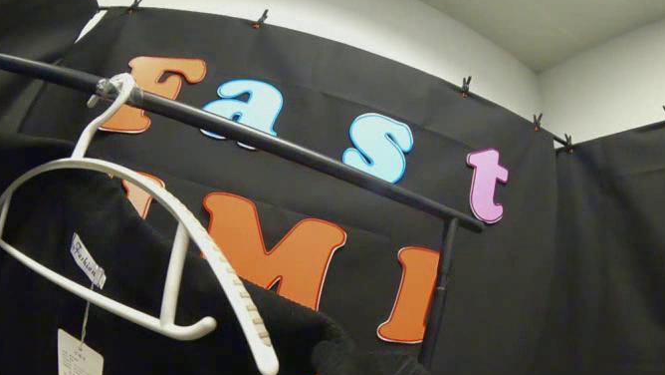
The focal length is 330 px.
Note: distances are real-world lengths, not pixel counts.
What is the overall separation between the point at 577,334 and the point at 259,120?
4.165 feet

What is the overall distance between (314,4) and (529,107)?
1.61 meters

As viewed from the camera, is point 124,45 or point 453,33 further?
point 453,33

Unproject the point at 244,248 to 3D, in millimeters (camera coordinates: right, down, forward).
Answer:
(-217, 167, 742)

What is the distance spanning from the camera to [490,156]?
0.98 m

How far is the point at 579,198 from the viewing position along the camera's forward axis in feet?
3.03

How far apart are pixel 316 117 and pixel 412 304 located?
0.65 metres

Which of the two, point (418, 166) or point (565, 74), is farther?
point (565, 74)

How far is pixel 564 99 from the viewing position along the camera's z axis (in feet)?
5.50

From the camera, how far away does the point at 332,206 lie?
0.83 meters

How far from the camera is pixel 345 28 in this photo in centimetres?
163.6

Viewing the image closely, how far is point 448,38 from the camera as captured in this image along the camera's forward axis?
1826 mm

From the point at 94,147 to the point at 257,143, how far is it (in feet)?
2.64

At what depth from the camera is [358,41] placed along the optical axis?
1.63 metres

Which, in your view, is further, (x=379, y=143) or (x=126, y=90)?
(x=379, y=143)

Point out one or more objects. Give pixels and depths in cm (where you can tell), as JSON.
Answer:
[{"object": "hanger", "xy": [134, 242]}, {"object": "black rail", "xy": [264, 138], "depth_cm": 28.3}]

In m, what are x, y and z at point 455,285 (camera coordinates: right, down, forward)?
(0.348, 0.312, 0.811)

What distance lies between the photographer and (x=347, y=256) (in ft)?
2.58
